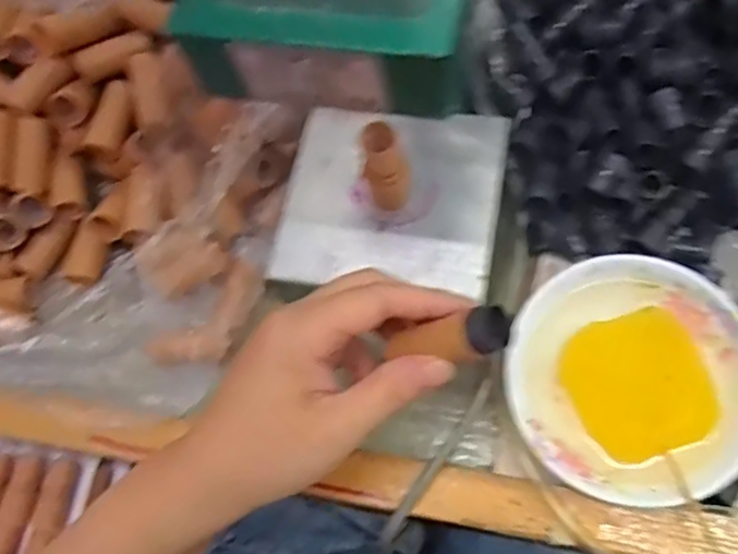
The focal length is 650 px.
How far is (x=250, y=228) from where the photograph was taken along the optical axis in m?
0.411

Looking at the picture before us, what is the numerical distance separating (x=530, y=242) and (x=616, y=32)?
13.1cm

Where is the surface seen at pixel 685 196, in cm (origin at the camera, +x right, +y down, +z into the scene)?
(19.4, -4.9, 38.4)

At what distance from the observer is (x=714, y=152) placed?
1.206ft

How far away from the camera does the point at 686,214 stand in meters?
0.378

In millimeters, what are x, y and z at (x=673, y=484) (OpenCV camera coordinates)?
(154, 105, 318)

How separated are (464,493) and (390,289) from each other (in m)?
0.129

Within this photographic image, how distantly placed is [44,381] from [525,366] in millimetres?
282

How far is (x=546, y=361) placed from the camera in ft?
1.185

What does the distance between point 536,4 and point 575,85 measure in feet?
0.183

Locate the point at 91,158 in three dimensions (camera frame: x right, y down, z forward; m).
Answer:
(-0.184, -0.079, 0.446)

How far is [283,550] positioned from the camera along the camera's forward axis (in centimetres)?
41.8

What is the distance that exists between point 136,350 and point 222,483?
0.165 meters

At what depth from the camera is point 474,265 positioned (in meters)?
0.353

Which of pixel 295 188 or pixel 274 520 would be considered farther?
pixel 274 520

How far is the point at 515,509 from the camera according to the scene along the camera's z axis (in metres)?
0.330

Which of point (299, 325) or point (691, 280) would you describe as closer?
point (299, 325)

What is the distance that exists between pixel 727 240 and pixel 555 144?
0.122m

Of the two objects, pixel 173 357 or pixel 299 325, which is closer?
pixel 299 325

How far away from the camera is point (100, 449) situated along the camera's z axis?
1.225 ft

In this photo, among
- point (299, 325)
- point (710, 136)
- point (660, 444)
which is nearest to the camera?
point (299, 325)

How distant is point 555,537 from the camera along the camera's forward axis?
32.3 centimetres

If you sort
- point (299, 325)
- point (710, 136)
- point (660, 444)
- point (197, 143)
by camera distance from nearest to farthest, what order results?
point (299, 325)
point (660, 444)
point (710, 136)
point (197, 143)
